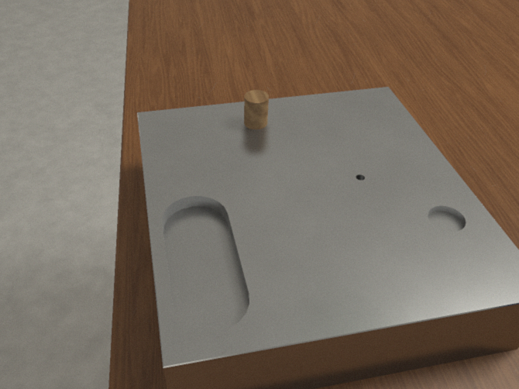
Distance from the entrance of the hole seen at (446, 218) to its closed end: 5mm
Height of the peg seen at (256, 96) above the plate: 23mm
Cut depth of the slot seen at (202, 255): 9mm
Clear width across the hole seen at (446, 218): 23mm
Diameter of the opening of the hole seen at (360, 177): 6mm
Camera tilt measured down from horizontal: 42°
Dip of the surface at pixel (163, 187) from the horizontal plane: 0°
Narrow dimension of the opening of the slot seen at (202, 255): 41mm
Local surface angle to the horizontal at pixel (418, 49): 0°
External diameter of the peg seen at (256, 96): 18mm
